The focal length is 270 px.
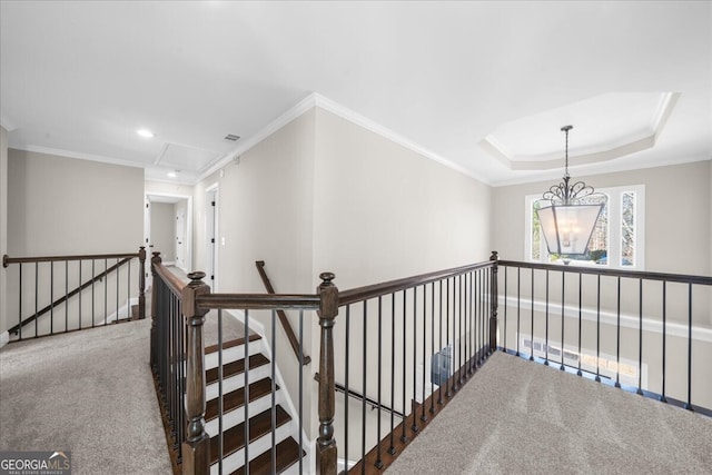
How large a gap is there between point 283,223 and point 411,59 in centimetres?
187

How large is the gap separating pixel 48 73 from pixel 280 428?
3663 millimetres

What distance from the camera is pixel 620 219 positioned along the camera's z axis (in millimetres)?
4645

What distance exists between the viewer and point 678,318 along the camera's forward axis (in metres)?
4.17

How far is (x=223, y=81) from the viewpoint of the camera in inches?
88.9

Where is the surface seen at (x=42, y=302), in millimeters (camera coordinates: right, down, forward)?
(-4433, 913, 3844)

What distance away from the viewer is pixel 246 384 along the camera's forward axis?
4.02 ft

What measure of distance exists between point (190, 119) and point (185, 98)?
0.49 m

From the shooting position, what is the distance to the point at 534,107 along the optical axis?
104 inches

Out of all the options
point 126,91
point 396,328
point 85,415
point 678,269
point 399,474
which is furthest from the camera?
point 678,269

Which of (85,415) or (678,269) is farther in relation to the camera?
(678,269)

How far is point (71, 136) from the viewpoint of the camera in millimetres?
3484

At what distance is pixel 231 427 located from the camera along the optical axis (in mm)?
2555

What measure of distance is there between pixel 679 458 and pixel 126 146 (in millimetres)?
6106

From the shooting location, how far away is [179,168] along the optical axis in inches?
203

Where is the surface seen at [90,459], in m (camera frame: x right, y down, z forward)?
(-1.55, 1.30, 1.59)

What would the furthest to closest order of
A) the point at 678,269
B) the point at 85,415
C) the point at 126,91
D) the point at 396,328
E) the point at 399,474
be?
the point at 678,269
the point at 396,328
the point at 126,91
the point at 85,415
the point at 399,474

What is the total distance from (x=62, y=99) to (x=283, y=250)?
2492 millimetres

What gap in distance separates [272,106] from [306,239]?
138 cm

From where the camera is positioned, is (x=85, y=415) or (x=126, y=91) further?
(x=126, y=91)

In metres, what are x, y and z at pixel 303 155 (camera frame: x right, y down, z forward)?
(-0.51, -0.79, 2.62)

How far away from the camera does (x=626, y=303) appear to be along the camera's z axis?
15.0 feet

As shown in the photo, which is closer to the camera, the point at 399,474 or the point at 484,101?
the point at 399,474
